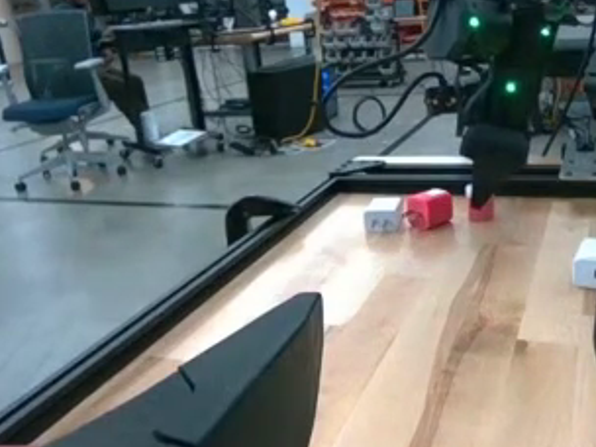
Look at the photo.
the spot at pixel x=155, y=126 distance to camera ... 4.919 metres
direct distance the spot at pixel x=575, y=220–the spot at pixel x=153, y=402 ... 0.641 metres
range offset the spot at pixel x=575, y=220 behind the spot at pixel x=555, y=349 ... 0.211 metres
